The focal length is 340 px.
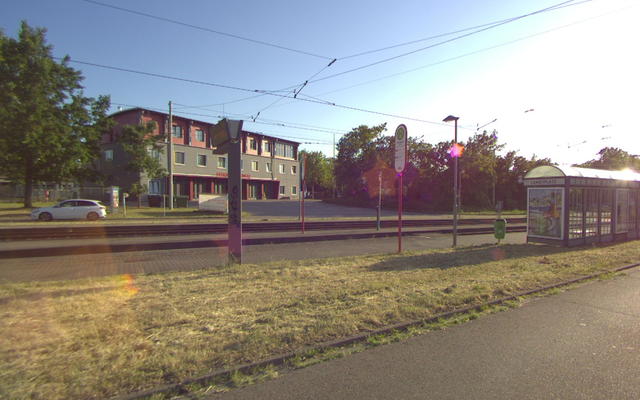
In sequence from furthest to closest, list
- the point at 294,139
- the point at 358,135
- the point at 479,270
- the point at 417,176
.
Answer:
1. the point at 294,139
2. the point at 358,135
3. the point at 417,176
4. the point at 479,270

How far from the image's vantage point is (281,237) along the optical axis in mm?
14255

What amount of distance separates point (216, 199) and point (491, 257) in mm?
29828

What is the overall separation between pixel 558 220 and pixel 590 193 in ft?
7.60

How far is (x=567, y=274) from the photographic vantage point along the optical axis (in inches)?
274

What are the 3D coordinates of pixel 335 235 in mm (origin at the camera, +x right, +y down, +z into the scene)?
(680, 1542, 15634)

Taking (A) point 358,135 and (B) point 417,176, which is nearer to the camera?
(B) point 417,176

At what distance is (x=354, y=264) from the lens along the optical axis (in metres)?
8.15

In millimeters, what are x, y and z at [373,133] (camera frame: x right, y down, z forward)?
(10669, -12592, 68109)

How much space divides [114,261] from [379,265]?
629 centimetres

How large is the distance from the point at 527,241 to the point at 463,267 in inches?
260

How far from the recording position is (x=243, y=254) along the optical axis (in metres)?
9.44

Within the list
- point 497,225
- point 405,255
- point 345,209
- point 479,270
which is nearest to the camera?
point 479,270

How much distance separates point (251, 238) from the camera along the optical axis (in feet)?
44.7

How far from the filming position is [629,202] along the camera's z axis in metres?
15.9

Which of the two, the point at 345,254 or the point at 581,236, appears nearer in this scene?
the point at 345,254

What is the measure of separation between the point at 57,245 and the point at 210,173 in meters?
45.8

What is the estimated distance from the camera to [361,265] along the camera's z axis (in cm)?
804

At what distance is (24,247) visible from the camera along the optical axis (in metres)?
10.2

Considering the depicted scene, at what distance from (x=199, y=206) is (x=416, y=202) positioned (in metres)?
32.9

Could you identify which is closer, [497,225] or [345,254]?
[345,254]

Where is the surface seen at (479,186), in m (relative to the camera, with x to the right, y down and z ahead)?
(27.24, -2.21, 58.39)

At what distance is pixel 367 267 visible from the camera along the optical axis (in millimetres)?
7721
